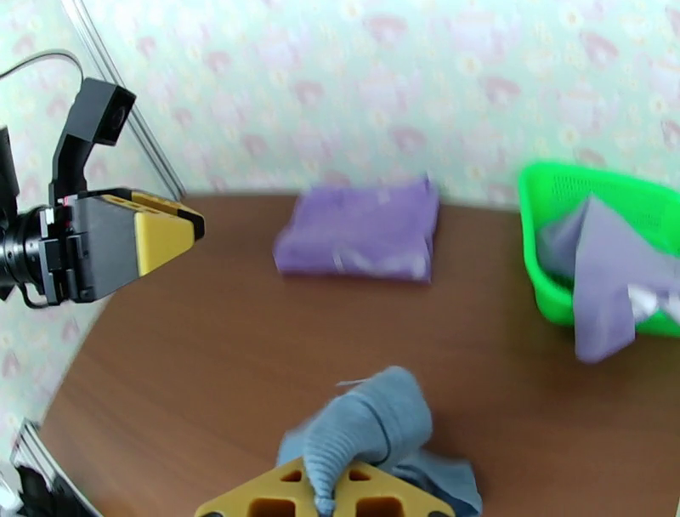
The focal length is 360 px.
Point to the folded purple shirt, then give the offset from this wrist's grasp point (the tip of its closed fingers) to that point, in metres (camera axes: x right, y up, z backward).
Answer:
(362, 230), offset (0.042, 0.125, -0.438)

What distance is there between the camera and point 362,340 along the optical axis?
0.461 m

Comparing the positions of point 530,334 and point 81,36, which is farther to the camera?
point 81,36

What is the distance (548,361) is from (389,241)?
0.913ft

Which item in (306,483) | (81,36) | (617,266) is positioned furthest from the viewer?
(81,36)

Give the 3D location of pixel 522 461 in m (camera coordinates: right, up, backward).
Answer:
(0.210, -0.197, -0.313)

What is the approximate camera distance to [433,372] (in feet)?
1.346

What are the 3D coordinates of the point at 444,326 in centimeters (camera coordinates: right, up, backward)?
(14.3, -5.6, -44.4)

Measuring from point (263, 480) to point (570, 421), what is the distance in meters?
0.401

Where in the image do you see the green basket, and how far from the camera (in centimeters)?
(543, 213), 48.8 centimeters

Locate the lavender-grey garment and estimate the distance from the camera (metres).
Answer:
(599, 289), 0.281 metres

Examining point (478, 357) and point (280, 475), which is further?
point (478, 357)

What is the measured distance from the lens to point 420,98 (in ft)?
1.627

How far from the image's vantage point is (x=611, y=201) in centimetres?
42.9

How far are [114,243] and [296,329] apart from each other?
0.339 metres

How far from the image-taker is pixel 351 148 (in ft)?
2.072

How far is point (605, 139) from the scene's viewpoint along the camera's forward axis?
1.287ft

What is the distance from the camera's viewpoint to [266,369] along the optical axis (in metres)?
0.469

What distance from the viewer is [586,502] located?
0.253 metres

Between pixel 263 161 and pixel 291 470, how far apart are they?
2.429 ft
